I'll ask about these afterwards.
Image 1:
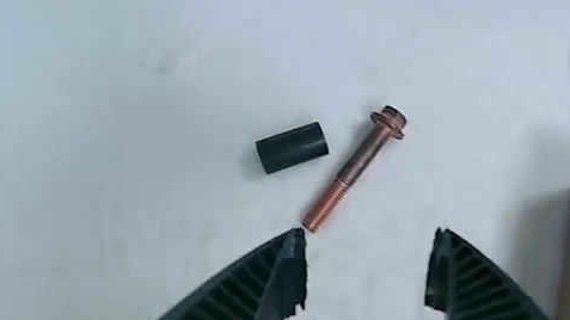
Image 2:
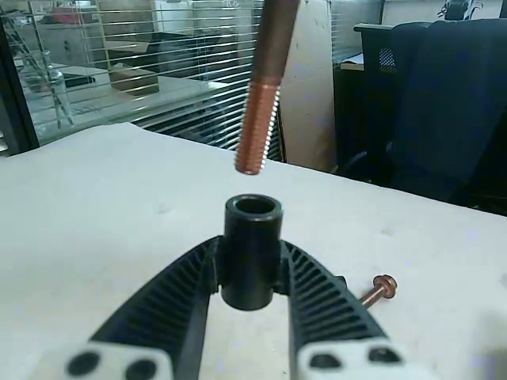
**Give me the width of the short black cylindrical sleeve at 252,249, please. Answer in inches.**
Roughly 0.8 inches.

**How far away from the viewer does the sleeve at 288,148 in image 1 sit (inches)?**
Roughly 10.5 inches.

